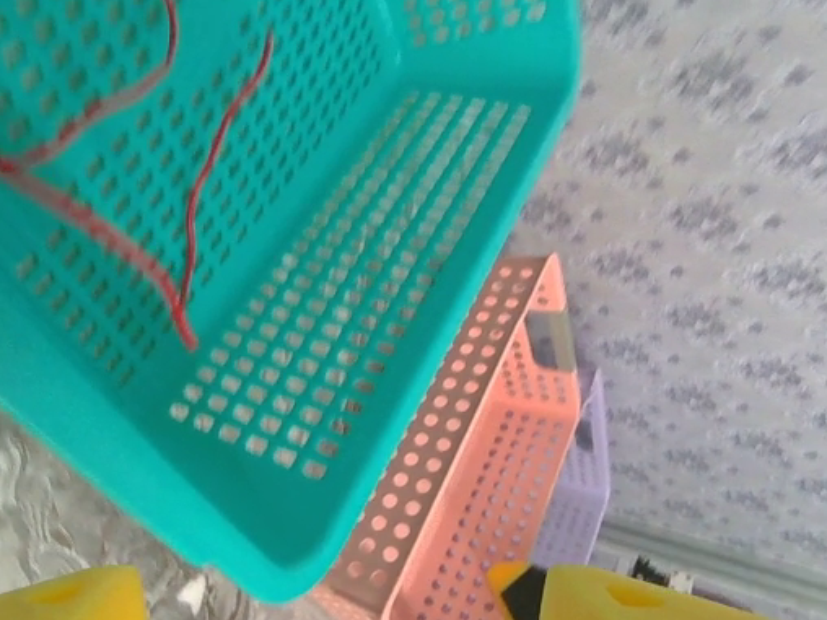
Counting only the direction the gripper points, the teal basket near (x=342, y=378) is ahead of the jaw tips by 17.3 cm.
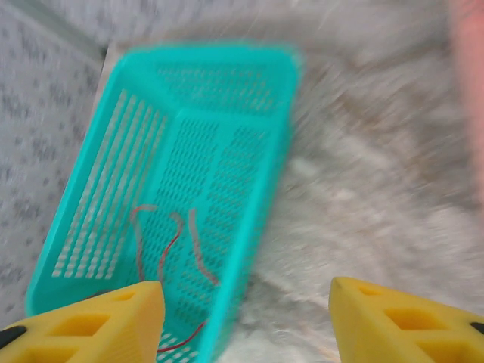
Counting only the direction the gripper points, the basket near (x=219, y=128) is ahead of the jaw tips by 32.9 cm.
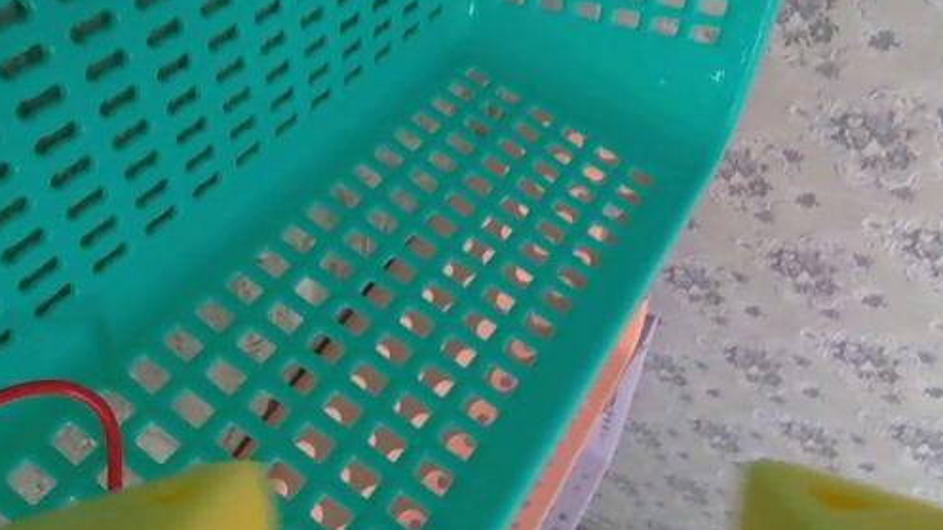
Counting only the direction the gripper points, the teal basket near (x=634, y=12) is ahead of the jaw tips by 24.7 cm.
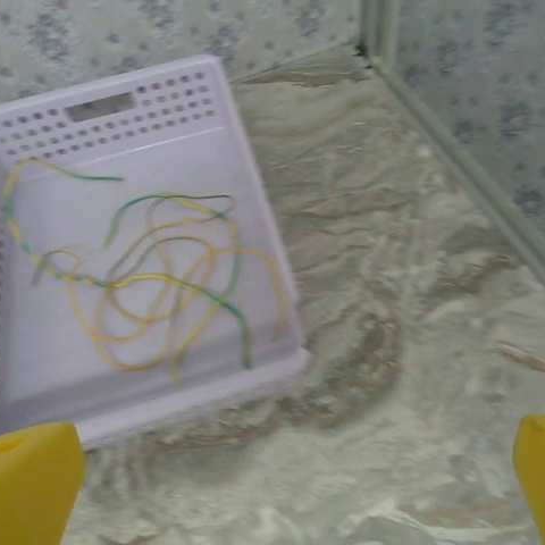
Counting only the direction the gripper points, the lavender basket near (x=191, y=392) is ahead of the jaw tips by 14.1 cm.
